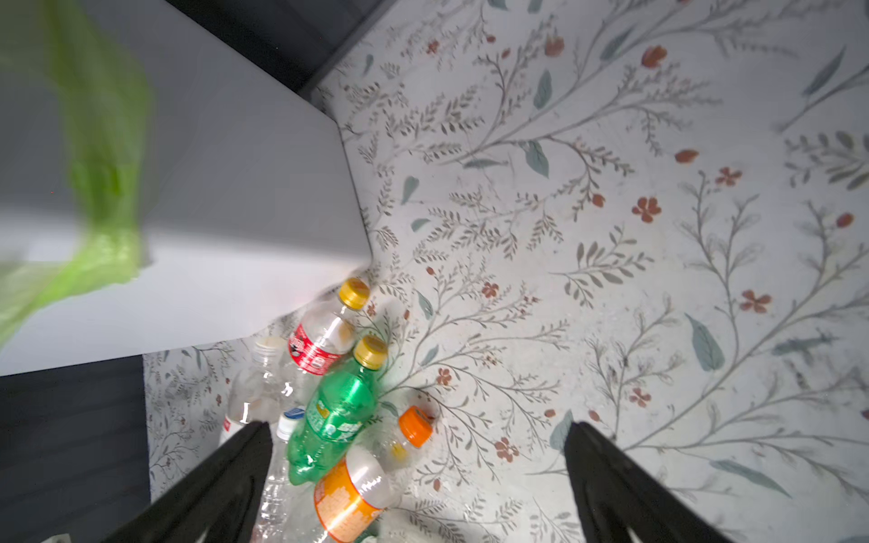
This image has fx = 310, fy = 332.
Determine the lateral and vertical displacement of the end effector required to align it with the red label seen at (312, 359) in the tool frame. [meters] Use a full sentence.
The in-plane displacement from the gripper axis to the red label seen at (312, 359) amounts to 0.105 m left and 0.131 m down.
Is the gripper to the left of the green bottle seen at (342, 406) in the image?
No
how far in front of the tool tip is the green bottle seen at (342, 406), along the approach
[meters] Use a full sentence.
The forward offset of the green bottle seen at (342, 406) from the gripper's fingertips along the approach axis is 0.137 m.
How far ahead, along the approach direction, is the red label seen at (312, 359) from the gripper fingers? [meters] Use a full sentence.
Along the gripper's pointing direction, the red label seen at (312, 359) lies ahead of the fingertips by 0.175 m.
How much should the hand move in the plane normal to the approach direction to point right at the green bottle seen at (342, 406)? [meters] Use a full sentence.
In the gripper frame, pointing the fingers straight at the green bottle seen at (342, 406) calls for a shift of 0.069 m left and 0.151 m down.
